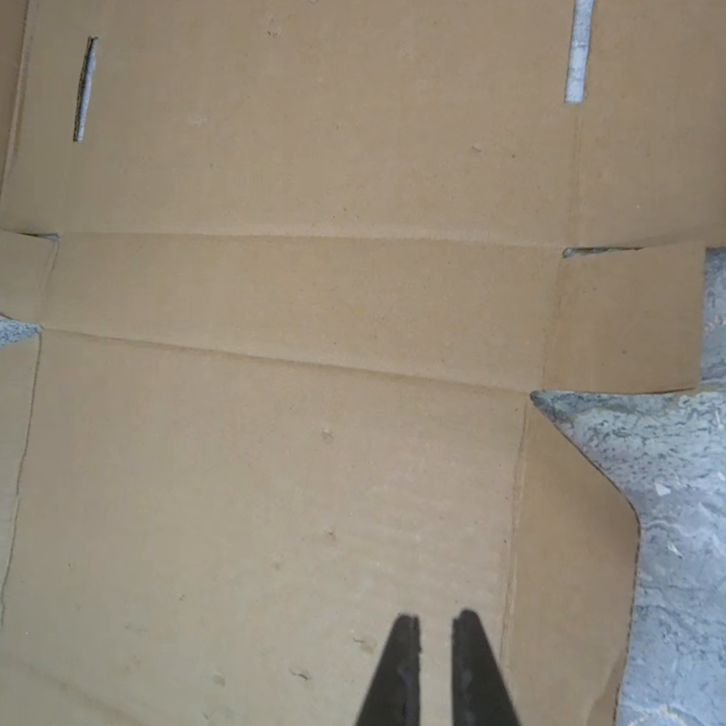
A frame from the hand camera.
The cardboard at pixel (253, 520) — how far ahead of the fingertips along the approach axis? Answer in a sentence.
In the pointing direction, the distance still to close between the jaws and the cardboard at pixel (253, 520) is 10.5 cm.
From the wrist camera view, is the cardboard at pixel (253, 520) on the gripper's left side? Yes or no?
yes
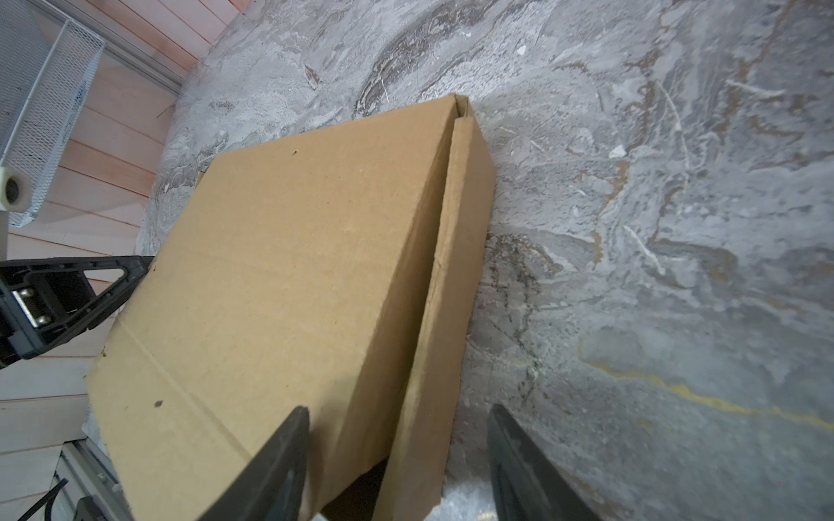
The lid at pixel (293, 252) — how far ahead of the fingertips along the approach axis? Answer in a sentence.
In the pointing direction, the distance still to close between the jaws and the lid at pixel (293, 252) is 7.2 cm.
From the wrist camera view, is the lid at pixel (293, 252) on the gripper's left side? Yes or no?
yes
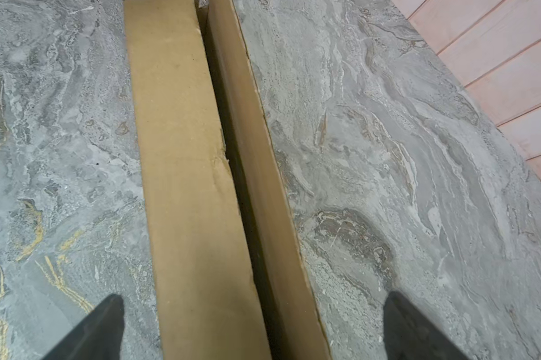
The box at pixel (179, 154) — how far ahead of the fingertips along the approach axis? Answer in a sentence.
In the pointing direction, the distance still to close between the jaws and the box at pixel (179, 154) is 8.5 cm.
From the wrist camera view, is the box at pixel (179, 154) on the gripper's left side? Yes or no?
yes
